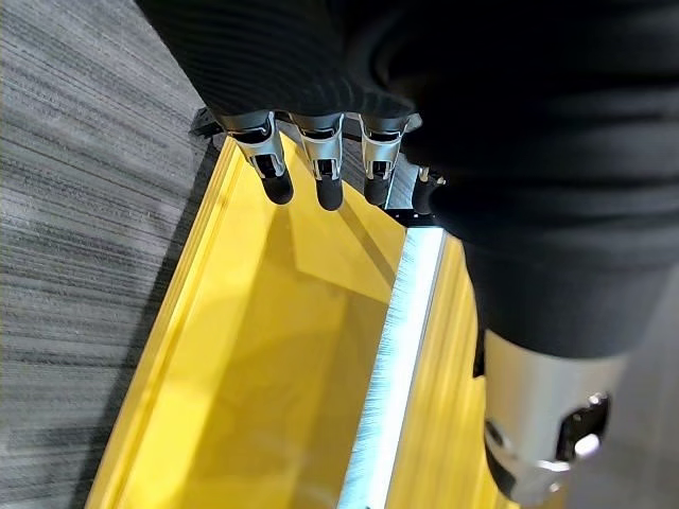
please estimate depth for pixel (19, 72)
1: 865 mm 2: 407 mm 3: 1260 mm 4: 593 mm
2

please estimate depth for pixel (25, 116)
1: 616 mm 2: 415 mm 3: 1353 mm 4: 912 mm
2

please estimate depth for pixel (133, 311)
1: 1001 mm 2: 508 mm
2

please estimate depth for pixel (106, 222)
1: 1035 mm 2: 480 mm 3: 222 mm
2

